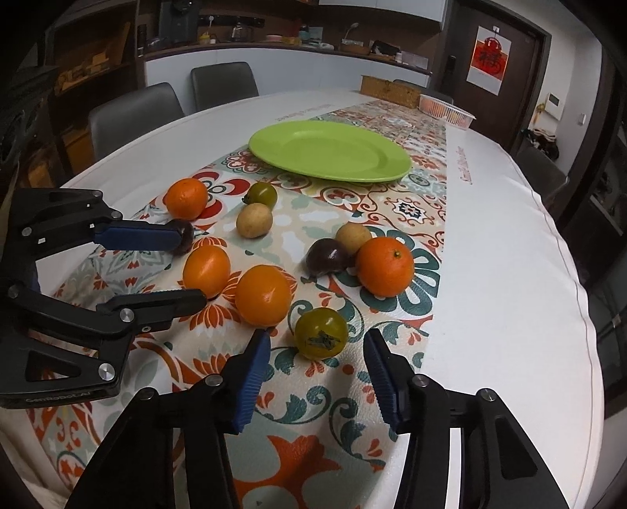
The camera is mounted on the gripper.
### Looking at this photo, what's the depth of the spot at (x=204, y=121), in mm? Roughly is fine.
410 mm

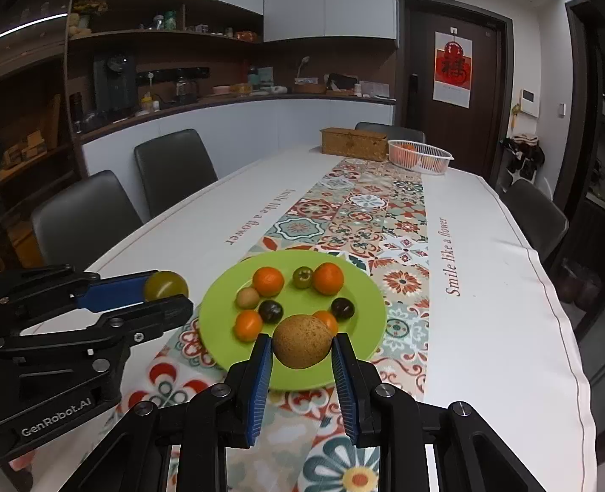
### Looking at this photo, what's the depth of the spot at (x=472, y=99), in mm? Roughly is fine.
1637 mm

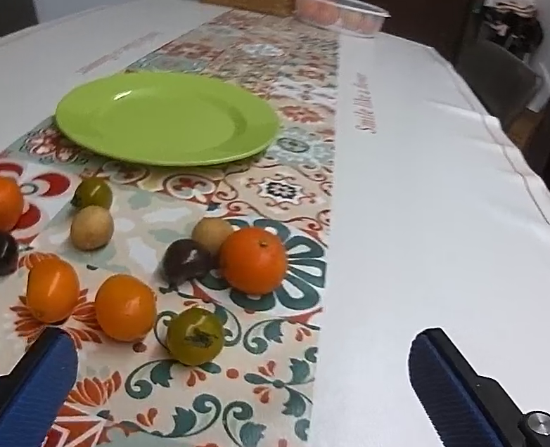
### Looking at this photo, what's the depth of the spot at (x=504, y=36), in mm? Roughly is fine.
1804 mm

